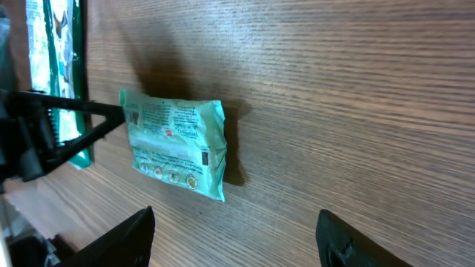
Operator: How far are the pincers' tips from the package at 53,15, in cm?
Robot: The package at 53,15 is 34.6 centimetres away.
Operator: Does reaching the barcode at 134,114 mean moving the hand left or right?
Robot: The barcode at 134,114? left.
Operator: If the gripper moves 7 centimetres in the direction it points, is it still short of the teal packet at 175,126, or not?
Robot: Yes
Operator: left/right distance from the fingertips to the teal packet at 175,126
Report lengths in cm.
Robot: Should be 4.7 centimetres left.
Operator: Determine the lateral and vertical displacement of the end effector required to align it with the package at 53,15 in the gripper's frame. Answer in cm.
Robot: Go 22.3 centimetres left and 8.1 centimetres up.
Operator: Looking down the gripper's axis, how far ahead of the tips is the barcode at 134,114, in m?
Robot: Looks like 0.129 metres.
